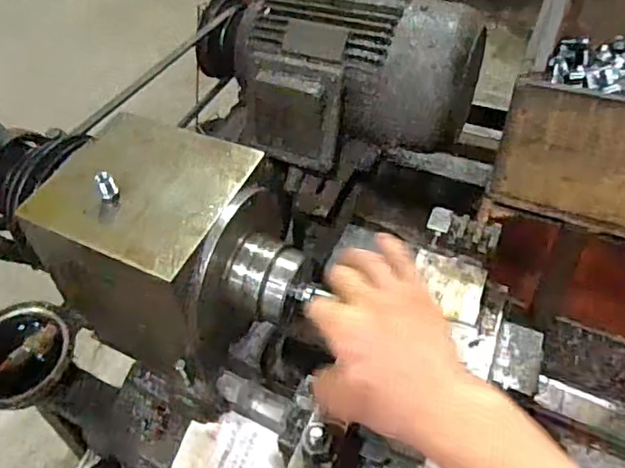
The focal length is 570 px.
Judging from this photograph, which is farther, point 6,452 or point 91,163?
point 6,452

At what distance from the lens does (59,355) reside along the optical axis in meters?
0.68

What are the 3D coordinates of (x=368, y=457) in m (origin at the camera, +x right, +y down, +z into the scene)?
(0.037, 0.157, 0.438)

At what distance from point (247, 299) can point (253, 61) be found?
36.6 centimetres

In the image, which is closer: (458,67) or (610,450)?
(610,450)

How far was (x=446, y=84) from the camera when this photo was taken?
66.5 cm

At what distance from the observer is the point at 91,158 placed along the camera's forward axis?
1.680 ft

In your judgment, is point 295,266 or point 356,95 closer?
point 295,266

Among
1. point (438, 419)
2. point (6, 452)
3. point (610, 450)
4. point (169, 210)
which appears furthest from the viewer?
point (6, 452)

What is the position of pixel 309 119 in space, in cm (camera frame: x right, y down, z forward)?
(-0.6, -14.2, 68.3)

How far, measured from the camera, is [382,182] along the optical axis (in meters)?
1.52

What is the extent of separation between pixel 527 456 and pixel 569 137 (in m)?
0.32

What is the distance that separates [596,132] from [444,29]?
0.22 metres

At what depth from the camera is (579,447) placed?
21.79 inches

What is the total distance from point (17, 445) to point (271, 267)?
3.862 ft

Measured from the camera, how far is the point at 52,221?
47.1 centimetres

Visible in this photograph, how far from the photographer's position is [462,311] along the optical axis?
56.5 centimetres

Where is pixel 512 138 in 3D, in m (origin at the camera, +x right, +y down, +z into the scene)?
(0.193, -0.097, 0.572)

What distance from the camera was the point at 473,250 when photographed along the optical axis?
60.4 centimetres

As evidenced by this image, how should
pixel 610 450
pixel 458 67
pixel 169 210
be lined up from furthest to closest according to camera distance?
pixel 458 67
pixel 610 450
pixel 169 210

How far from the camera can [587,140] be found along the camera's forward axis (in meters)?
0.54

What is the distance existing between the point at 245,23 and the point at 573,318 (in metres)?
0.55

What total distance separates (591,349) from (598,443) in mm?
176
